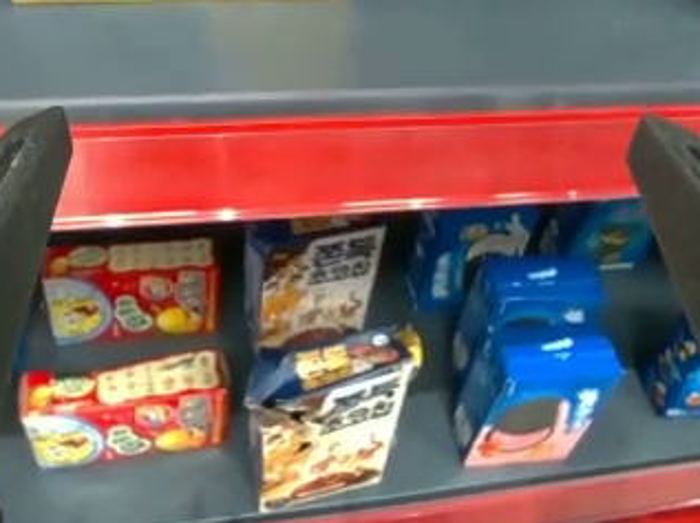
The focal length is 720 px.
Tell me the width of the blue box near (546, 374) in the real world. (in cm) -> Roughly 11.2 cm.
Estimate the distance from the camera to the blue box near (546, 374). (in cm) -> Looks like 53.1 cm.
